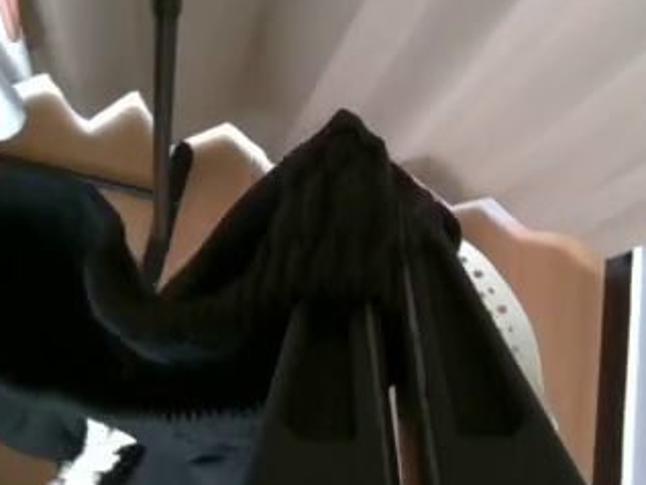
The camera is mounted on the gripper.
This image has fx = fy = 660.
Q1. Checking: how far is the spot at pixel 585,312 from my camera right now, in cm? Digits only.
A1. 147.2

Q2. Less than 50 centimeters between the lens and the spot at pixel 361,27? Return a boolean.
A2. False

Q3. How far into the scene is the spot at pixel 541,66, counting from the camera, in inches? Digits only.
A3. 36.5

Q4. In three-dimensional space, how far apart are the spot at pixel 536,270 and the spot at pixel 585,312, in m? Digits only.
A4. 0.149

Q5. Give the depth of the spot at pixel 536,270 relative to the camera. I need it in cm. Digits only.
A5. 146.8

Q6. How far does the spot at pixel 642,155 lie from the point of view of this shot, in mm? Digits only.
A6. 1100

